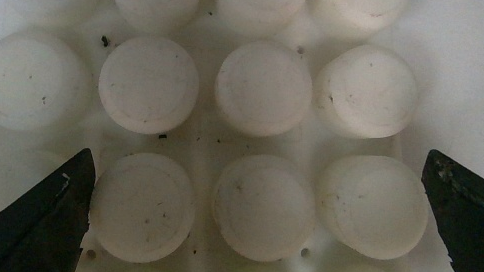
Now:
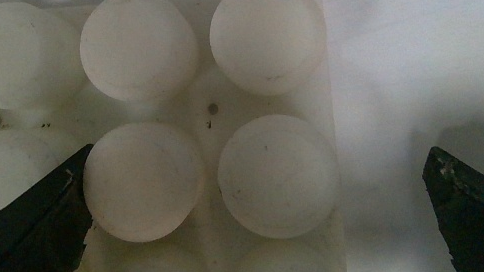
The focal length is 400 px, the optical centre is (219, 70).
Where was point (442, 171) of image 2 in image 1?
on the gripper
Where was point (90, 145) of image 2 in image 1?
on the gripper
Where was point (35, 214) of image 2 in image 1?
on the gripper
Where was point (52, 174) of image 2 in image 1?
on the gripper
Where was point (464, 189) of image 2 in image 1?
on the gripper
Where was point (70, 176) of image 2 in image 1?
on the gripper
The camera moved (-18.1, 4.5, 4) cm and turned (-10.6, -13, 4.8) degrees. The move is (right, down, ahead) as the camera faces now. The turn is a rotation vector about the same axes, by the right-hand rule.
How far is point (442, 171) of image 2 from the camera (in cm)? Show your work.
Match in image 1: it moves with the camera, so can't triangulate
Depth ≈ 9.3 cm
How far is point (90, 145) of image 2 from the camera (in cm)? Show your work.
Match in image 1: it moves with the camera, so can't triangulate
Depth ≈ 10.0 cm
